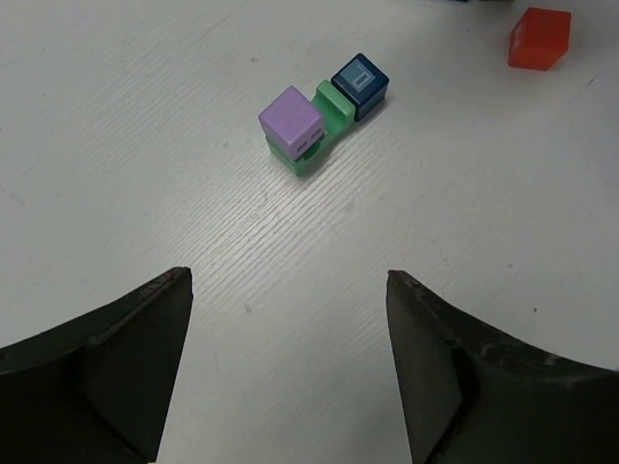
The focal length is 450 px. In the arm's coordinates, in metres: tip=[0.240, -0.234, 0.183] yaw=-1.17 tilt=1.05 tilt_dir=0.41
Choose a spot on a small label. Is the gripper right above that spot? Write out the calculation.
Small label: pixel (358, 76)
Going straight down, the gripper lands at: (300, 292)
Offset right in the image ≈ 0.040 m
Offset up in the image ≈ 0.146 m
Image right, in the arm's axes = (cos(yaw), sin(yaw)) = (cos(-1.17), sin(-1.17)) = (0.390, -0.921)
Image up, in the arm's axes = (-sin(yaw), cos(yaw)) = (0.921, 0.390)
Move = offset right · image right + offset up · image up = 0.040 · (0.390, -0.921) + 0.146 · (0.921, 0.390) = (0.150, 0.020) m
New position = tip + move = (0.240, -0.234) + (0.150, 0.020) = (0.390, -0.214) m
Distance to move = √(0.150² + 0.020²) = 0.151 m
Lined up (within 0.02 m)? 0.151 ≥ 0.02, so no
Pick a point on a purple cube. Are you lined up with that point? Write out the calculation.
Purple cube: pixel (292, 122)
Going straight down, the gripper lands at: (300, 292)
Offset right in the image ≈ -0.004 m
Offset up in the image ≈ 0.101 m
Image right, in the arm's axes = (cos(yaw), sin(yaw)) = (cos(-1.17), sin(-1.17)) = (0.390, -0.921)
Image up, in the arm's axes = (-sin(yaw), cos(yaw)) = (0.921, 0.390)
Move = offset right · image right + offset up · image up = -0.004 · (0.390, -0.921) + 0.101 · (0.921, 0.390) = (0.091, 0.043) m
New position = tip + move = (0.240, -0.234) + (0.091, 0.043) = (0.331, -0.191) m
Distance to move = √(0.091² + 0.043²) = 0.101 m
Lined up (within 0.02 m)? 0.101 ≥ 0.02, so no
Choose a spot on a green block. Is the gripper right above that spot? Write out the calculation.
Green block: pixel (338, 110)
Going straight down, the gripper lands at: (300, 292)
Offset right in the image ≈ 0.026 m
Offset up in the image ≈ 0.123 m
Image right, in the arm's axes = (cos(yaw), sin(yaw)) = (cos(-1.17), sin(-1.17)) = (0.390, -0.921)
Image up, in the arm's axes = (-sin(yaw), cos(yaw)) = (0.921, 0.390)
Move = offset right · image right + offset up · image up = 0.026 · (0.390, -0.921) + 0.123 · (0.921, 0.390) = (0.123, 0.024) m
New position = tip + move = (0.240, -0.234) + (0.123, 0.024) = (0.363, -0.210) m
Distance to move = √(0.123² + 0.024²) = 0.125 m
Lined up (within 0.02 m)? 0.125 ≥ 0.02, so no
